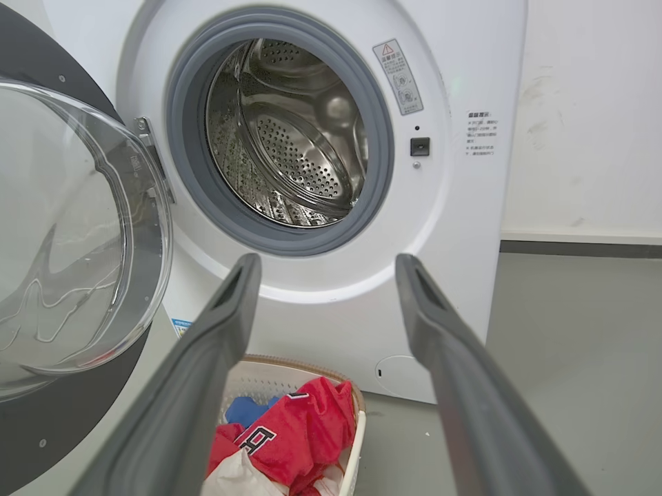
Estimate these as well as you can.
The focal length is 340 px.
[request] Along the camera's viewing axis, how much farther is the dark baseboard at 614,250 than pixel 627,376?
[1] 32.5 centimeters
[2] 56.7 centimeters
[reply] [1]
[request] Between pixel 375,333 and the dark baseboard at 614,250, how far is it?
[1] 318.2 centimeters
[2] 163.9 centimeters
[3] 84.4 centimeters
[reply] [3]
[request] Which is closer to the camera if you compare pixel 618,444 and pixel 641,269?
[1] pixel 618,444
[2] pixel 641,269
[reply] [1]
[request] what is distance of pixel 215,352 to the camera
[1] 8.4 centimeters
[2] 4.6 centimeters
[reply] [1]
[request] depth from camera for pixel 468,206
[1] 62.2 centimeters
[2] 41.6 centimeters
[reply] [2]
[request] how far away is pixel 566,284 from the camera in this shot
[1] 44.2 centimeters
[2] 376.7 centimeters
[3] 90.3 centimeters
[4] 184.5 centimeters
[reply] [3]
[request] What depth does the camera see pixel 375,333 at?
[1] 90.9 centimeters
[2] 57.0 centimeters
[3] 35.7 centimeters
[4] 145.0 centimeters
[reply] [2]
